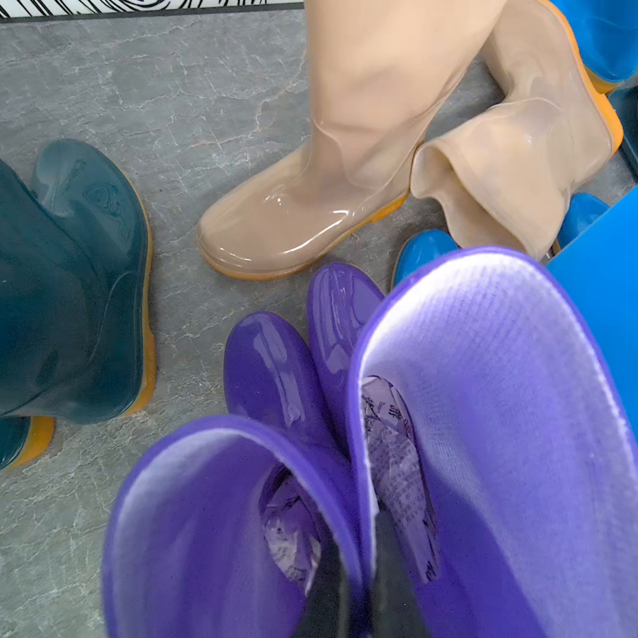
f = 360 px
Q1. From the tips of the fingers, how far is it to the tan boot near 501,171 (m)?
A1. I estimate 0.339 m.

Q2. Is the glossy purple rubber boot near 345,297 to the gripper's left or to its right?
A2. I'm going with left.

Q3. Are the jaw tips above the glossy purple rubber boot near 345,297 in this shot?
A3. No.

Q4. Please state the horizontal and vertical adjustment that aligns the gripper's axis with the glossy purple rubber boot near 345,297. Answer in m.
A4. You'd move 0.014 m to the left and 0.040 m down.

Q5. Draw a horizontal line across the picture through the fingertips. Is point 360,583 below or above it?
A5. In the picture, point 360,583 is below the fingertips.

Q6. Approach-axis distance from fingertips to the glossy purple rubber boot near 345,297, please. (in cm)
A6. About 23.8 cm.

